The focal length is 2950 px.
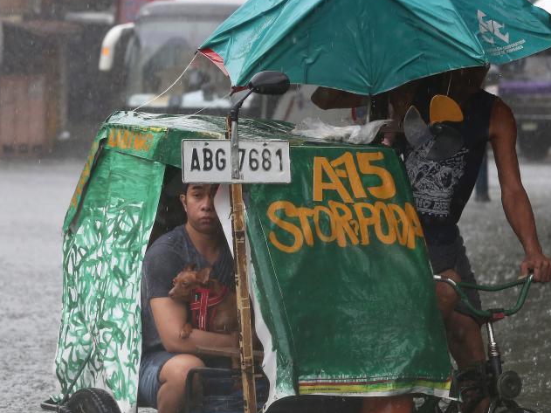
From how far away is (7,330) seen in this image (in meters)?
19.6

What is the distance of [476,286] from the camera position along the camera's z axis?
454 inches

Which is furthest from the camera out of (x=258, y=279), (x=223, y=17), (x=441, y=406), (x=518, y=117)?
(x=518, y=117)

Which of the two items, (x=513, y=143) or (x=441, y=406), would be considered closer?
(x=513, y=143)

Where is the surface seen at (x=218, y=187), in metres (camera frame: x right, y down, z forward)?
(-0.24, -0.08, 12.27)

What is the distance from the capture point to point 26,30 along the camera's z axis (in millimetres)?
70281

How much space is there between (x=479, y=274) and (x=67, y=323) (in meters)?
11.3

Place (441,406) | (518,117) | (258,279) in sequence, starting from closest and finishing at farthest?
(258,279) → (441,406) → (518,117)

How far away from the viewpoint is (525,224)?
1199 centimetres

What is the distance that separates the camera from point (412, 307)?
1164cm

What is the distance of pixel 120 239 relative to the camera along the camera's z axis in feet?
41.8

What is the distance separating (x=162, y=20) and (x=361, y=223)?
43.5m

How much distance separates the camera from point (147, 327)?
40.9ft

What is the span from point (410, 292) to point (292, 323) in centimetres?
53

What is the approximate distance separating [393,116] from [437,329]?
1.37m

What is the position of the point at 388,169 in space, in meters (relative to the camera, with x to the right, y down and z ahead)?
(0.45, -0.15, 11.77)

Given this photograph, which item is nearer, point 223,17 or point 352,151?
point 352,151

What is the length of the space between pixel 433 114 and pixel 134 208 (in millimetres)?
1648

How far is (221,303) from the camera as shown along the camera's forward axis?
12382 millimetres

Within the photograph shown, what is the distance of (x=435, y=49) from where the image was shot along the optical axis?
11612 millimetres

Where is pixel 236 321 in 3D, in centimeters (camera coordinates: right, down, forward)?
(-17, 48, 1238)

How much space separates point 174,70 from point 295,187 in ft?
143
